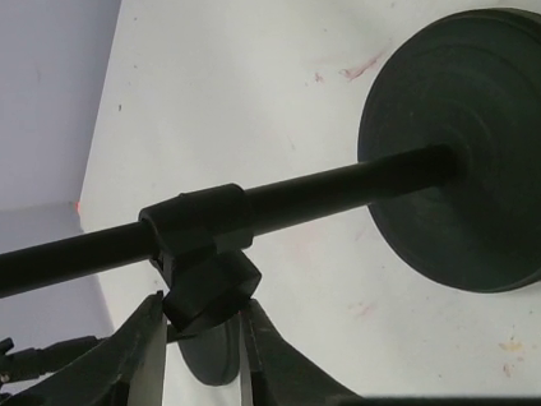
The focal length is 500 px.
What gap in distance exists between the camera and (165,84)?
0.490 m

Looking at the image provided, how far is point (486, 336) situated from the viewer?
23.1cm

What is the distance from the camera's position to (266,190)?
0.165 m

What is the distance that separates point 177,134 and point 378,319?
275 millimetres

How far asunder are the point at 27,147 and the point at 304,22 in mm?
549

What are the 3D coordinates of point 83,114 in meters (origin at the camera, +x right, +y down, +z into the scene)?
(-0.272, -0.129, 0.719)

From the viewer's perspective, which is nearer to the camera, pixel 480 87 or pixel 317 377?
pixel 317 377

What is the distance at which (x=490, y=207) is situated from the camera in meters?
0.206

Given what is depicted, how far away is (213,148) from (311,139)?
12.5 cm

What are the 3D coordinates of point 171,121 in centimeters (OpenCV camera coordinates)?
(-9.6, -7.8, 48.6)

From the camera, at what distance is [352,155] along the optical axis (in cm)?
29.4

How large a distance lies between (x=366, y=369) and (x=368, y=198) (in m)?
0.149

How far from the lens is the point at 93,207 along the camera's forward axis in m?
0.731

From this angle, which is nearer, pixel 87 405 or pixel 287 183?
pixel 87 405

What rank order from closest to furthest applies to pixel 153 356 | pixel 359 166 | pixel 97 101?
pixel 153 356
pixel 359 166
pixel 97 101

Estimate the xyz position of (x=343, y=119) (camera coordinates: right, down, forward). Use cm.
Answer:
(4.2, -4.8, 29.8)

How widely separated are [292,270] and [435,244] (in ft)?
0.440

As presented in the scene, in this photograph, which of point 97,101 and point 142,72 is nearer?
point 142,72

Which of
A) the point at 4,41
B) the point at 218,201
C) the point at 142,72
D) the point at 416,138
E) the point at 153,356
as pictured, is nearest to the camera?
the point at 153,356

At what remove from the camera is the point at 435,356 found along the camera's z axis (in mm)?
254

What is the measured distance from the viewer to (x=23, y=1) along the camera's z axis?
565 mm

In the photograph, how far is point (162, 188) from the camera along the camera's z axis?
0.517 meters

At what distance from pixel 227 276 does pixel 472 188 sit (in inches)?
4.78
